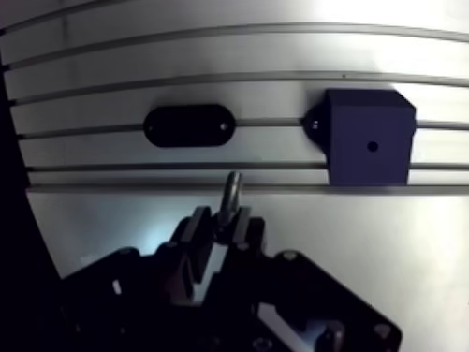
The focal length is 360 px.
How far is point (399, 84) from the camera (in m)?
0.35
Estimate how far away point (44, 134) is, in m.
0.40
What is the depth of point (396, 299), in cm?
47.5
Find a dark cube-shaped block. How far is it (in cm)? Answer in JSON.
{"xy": [372, 114], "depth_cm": 29.7}
